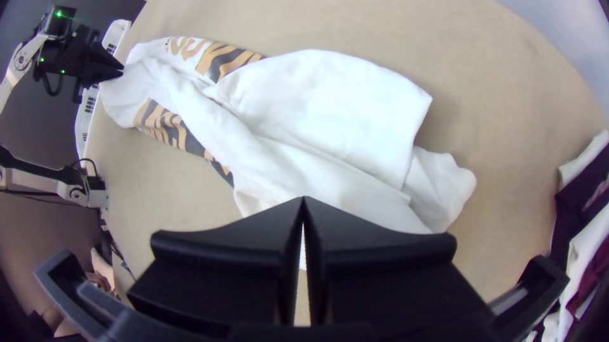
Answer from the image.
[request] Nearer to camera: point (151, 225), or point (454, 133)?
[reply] When point (151, 225) and point (454, 133) are compared by distance to the camera, the closer is point (454, 133).
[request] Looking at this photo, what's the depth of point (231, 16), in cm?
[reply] The camera depth at point (231, 16) is 27 cm.
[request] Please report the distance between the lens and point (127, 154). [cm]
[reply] The z-distance from the camera to point (127, 154) is 34 cm.
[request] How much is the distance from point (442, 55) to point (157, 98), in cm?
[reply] Measured in 3D, the distance from point (442, 55) to point (157, 98) is 38 cm.
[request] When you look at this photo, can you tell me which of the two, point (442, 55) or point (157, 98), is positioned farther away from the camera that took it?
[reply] As for point (442, 55) and point (157, 98), the farther away is point (157, 98).
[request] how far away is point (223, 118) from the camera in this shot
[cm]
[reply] Looking through the camera, point (223, 118) is about 18 cm away.
